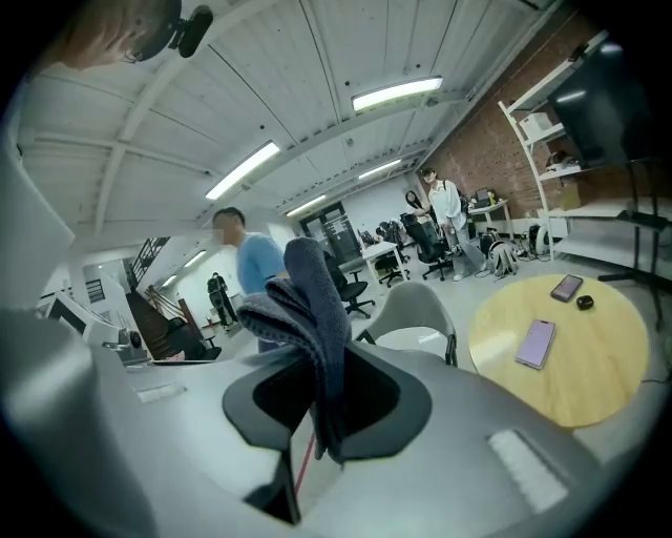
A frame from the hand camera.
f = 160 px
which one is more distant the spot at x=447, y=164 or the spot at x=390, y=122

The spot at x=447, y=164.

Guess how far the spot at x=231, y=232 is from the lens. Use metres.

About 0.84m.

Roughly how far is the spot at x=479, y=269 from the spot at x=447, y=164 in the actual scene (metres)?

About 2.93m.

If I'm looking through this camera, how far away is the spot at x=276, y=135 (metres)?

About 1.73m.

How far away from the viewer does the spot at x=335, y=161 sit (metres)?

About 3.16m.

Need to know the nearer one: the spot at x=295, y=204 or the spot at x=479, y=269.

The spot at x=479, y=269.

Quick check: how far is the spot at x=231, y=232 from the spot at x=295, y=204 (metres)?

About 3.68m.

